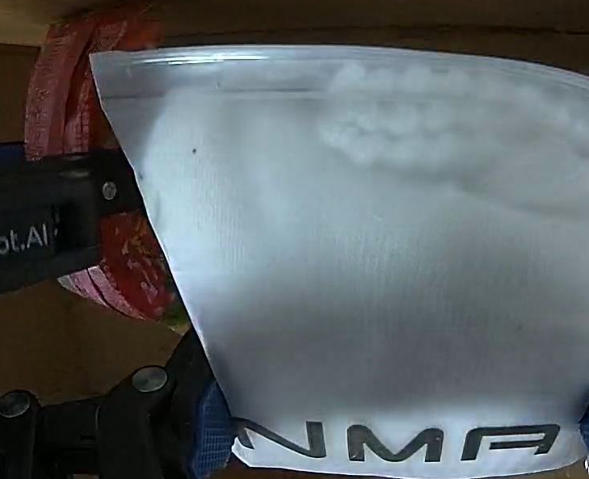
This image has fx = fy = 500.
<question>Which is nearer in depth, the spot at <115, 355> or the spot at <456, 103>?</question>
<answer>The spot at <456, 103>.</answer>
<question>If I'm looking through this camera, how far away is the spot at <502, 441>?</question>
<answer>Around 8.6 cm.</answer>
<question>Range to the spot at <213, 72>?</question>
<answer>Around 8.1 cm.</answer>
